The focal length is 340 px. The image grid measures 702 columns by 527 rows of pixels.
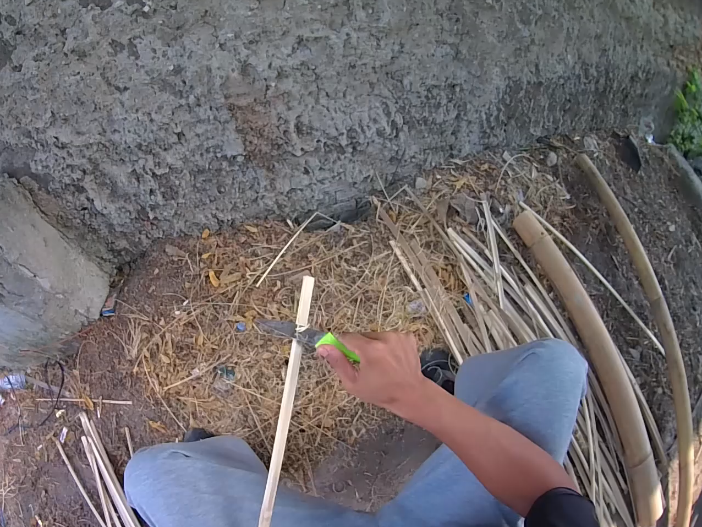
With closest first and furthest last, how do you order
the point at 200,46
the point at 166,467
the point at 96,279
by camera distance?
the point at 166,467
the point at 200,46
the point at 96,279

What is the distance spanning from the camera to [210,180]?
0.874 m

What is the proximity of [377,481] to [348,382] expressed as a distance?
1.695 feet

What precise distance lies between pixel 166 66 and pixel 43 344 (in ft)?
3.099

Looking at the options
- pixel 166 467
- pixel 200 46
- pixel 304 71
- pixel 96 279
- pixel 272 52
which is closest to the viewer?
pixel 166 467

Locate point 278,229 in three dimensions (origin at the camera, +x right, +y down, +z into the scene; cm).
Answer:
(-23.0, -10.8, 106.1)

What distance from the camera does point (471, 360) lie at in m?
0.689

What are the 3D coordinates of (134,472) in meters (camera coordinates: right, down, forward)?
(-0.264, 0.274, 0.310)

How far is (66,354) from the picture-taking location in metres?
0.813

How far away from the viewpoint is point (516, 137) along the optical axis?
3.763 feet

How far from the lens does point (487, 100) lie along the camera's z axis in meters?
0.957

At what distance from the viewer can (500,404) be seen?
408 millimetres

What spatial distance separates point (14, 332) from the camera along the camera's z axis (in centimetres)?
64.5

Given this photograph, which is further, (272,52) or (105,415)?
(105,415)

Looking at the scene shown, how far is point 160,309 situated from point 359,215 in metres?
0.740

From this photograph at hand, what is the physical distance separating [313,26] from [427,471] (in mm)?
901

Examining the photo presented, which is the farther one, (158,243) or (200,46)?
(158,243)

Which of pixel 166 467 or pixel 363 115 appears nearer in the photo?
pixel 166 467

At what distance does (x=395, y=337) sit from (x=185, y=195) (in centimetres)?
76.9

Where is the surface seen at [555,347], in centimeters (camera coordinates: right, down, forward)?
(27.7, 10.1, 38.1)

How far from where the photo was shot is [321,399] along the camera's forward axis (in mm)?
807

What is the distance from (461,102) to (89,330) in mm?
1364

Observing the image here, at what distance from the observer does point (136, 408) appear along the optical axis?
2.521ft
